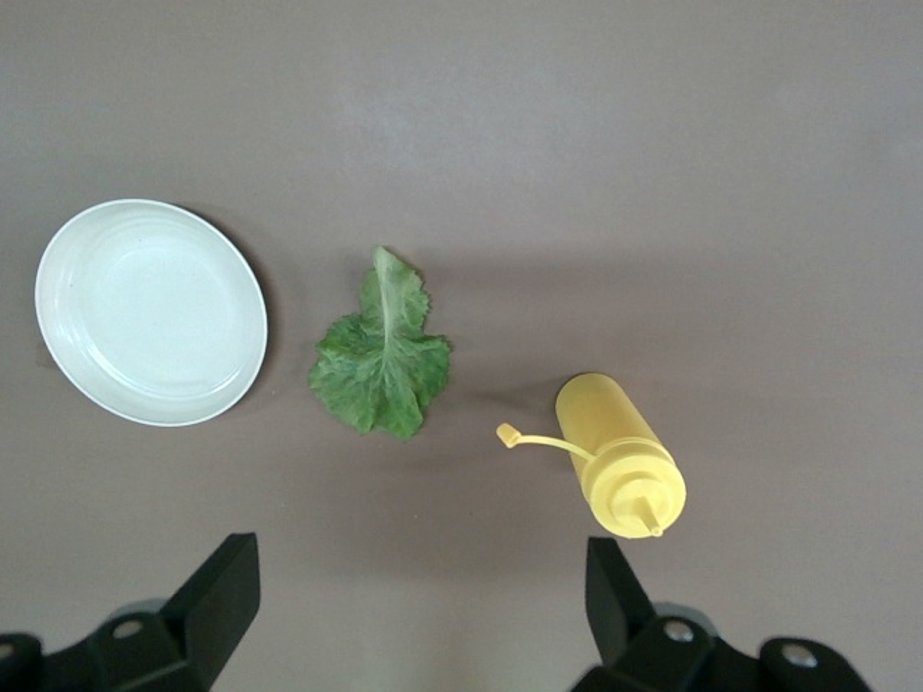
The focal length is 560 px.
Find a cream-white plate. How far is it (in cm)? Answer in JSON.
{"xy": [152, 309], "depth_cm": 49.3}
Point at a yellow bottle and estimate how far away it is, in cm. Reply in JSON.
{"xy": [632, 486], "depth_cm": 34.8}
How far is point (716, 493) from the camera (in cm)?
53.9
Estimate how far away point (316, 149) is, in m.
0.460
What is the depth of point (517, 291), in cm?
48.9
